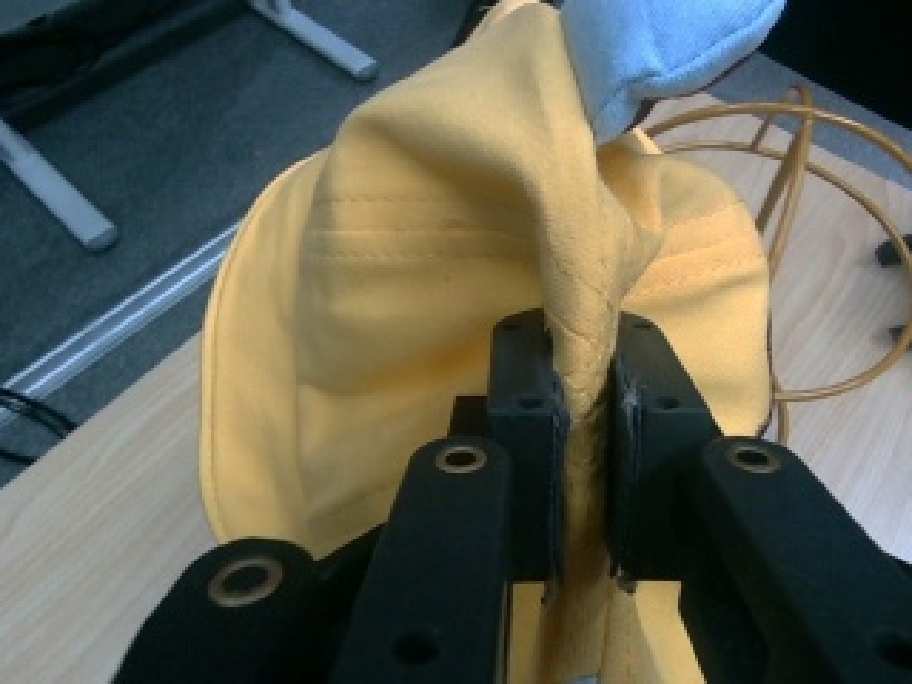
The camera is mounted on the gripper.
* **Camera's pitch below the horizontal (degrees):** 59°
